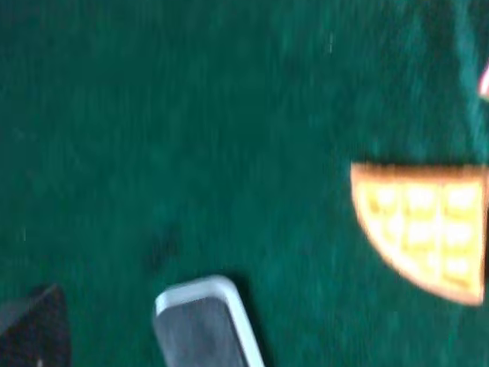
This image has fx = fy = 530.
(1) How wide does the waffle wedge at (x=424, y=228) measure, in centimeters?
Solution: 7.6
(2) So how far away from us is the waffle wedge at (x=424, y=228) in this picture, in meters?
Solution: 0.350
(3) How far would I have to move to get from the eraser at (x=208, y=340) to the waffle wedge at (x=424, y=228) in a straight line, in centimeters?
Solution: 16.4
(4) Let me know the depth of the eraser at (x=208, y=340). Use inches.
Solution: 14.6
